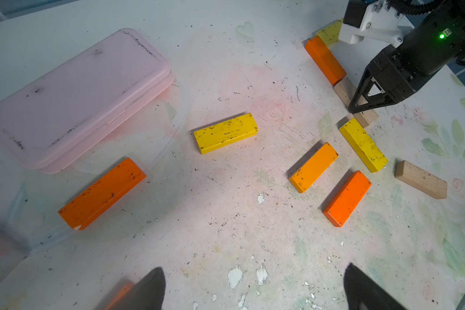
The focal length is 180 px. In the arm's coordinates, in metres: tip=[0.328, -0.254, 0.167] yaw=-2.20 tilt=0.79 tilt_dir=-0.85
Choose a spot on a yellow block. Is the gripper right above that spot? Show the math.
Yellow block: pixel (237, 129)
Going straight down, the gripper lands at: (230, 241)
Error right in the picture ≈ 0.003 m
Error up in the picture ≈ 0.143 m
Picture right, in the arm's axes = (cos(yaw), sin(yaw)) = (cos(-2.20), sin(-2.20)) = (-0.589, -0.808)
Picture up, in the arm's axes = (-sin(yaw), cos(yaw)) = (0.808, -0.589)
Move = error right × picture right + error up × picture up = 0.003 × (-0.589, -0.808) + 0.143 × (0.808, -0.589) = (0.114, -0.087) m
Target = tip + move = (0.328, -0.254) + (0.114, -0.087) = (0.442, -0.341) m
Length of the move = √(0.114² + (-0.087)²) = 0.143 m
Lined up (within 0.02 m)? 0.143 ≥ 0.02, so no
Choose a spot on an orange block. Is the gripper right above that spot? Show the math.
Orange block: pixel (91, 203)
Going straight down, the gripper lands at: (230, 241)
Error right in the picture ≈ -0.162 m
Error up in the picture ≈ 0.044 m
Picture right, in the arm's axes = (cos(yaw), sin(yaw)) = (cos(-2.20), sin(-2.20)) = (-0.589, -0.808)
Picture up, in the arm's axes = (-sin(yaw), cos(yaw)) = (0.808, -0.589)
Move = error right × picture right + error up × picture up = -0.162 × (-0.589, -0.808) + 0.044 × (0.808, -0.589) = (0.131, 0.105) m
Target = tip + move = (0.328, -0.254) + (0.131, 0.105) = (0.459, -0.149) m
Length of the move = √(0.131² + 0.105²) = 0.168 m
Lined up (within 0.02 m)? 0.168 ≥ 0.02, so no
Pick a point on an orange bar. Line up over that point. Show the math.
Orange bar: pixel (317, 48)
Going straight down, the gripper lands at: (230, 241)
Error right in the picture ≈ 0.142 m
Error up in the picture ≈ 0.299 m
Picture right, in the arm's axes = (cos(yaw), sin(yaw)) = (cos(-2.20), sin(-2.20)) = (-0.589, -0.808)
Picture up, in the arm's axes = (-sin(yaw), cos(yaw)) = (0.808, -0.589)
Move = error right × picture right + error up × picture up = 0.142 × (-0.589, -0.808) + 0.299 × (0.808, -0.589) = (0.158, -0.291) m
Target = tip + move = (0.328, -0.254) + (0.158, -0.291) = (0.486, -0.545) m
Length of the move = √(0.158² + (-0.291)²) = 0.331 m
Lined up to begin with (within 0.02 m)? 0.331 ≥ 0.02, so no
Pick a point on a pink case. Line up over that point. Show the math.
Pink case: pixel (58, 116)
Going straight down, the gripper lands at: (230, 241)
Error right in the picture ≈ -0.202 m
Error up in the picture ≈ 0.134 m
Picture right, in the arm's axes = (cos(yaw), sin(yaw)) = (cos(-2.20), sin(-2.20)) = (-0.589, -0.808)
Picture up, in the arm's axes = (-sin(yaw), cos(yaw)) = (0.808, -0.589)
Move = error right × picture right + error up × picture up = -0.202 × (-0.589, -0.808) + 0.134 × (0.808, -0.589) = (0.227, 0.084) m
Target = tip + move = (0.328, -0.254) + (0.227, 0.084) = (0.555, -0.170) m
Length of the move = √(0.227² + 0.084²) = 0.242 m
Lined up to begin with (within 0.02 m)? 0.242 ≥ 0.02, so no
